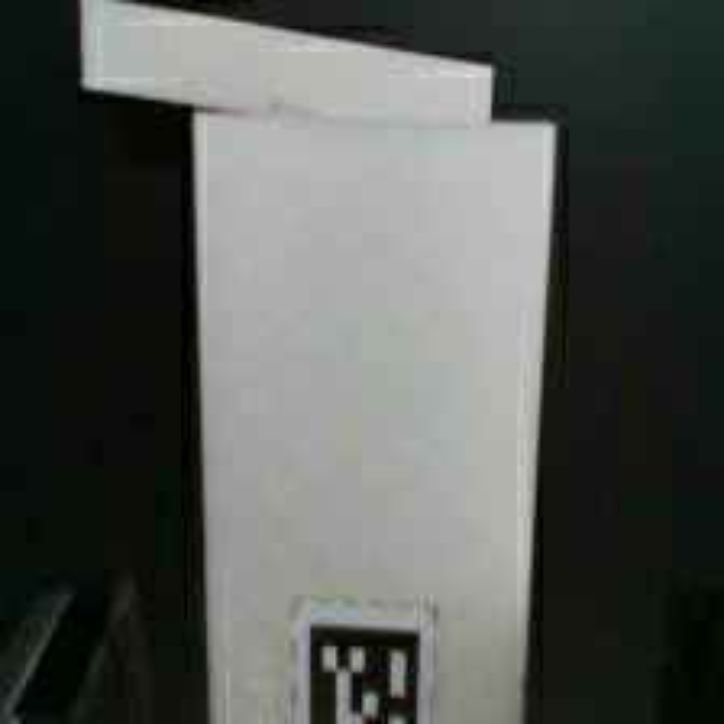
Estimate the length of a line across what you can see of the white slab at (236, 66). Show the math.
True size ≈ 17.0 cm
Edge pixels: (82, 41), (490, 109)
Apparent size = sqrt((490 - 82)^2 + (109 - 41)^2) = 414 px
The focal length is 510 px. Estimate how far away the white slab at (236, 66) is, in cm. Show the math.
Depth = focal length * true size / apparent size = 510 * 17.0 / 414 = 20.9 cm
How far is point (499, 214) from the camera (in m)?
0.08
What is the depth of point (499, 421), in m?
0.09
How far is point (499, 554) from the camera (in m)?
0.09
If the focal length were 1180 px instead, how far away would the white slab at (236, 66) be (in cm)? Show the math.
Depth = focal length * true size / apparent size = 1180 * 17.0 / 414 = 48.5 cm
